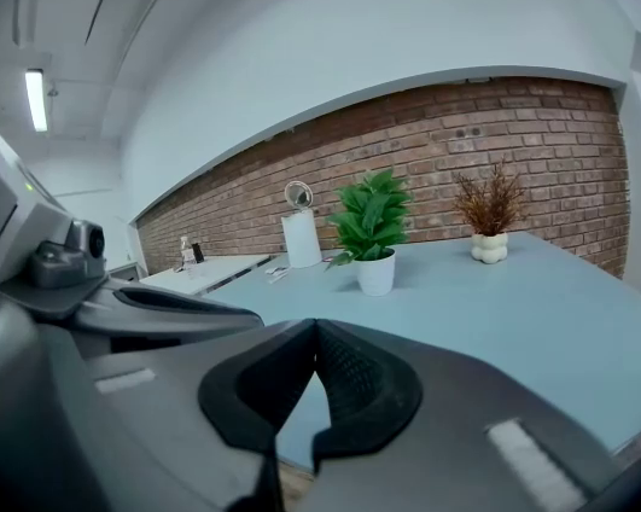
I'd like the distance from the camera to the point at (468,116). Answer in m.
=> 0.482
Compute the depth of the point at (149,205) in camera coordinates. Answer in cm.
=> 154.3
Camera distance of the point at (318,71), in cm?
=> 53.7
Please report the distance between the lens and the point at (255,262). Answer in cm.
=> 100.2
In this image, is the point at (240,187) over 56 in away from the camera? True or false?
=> false
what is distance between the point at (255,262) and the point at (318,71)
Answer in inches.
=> 39.3
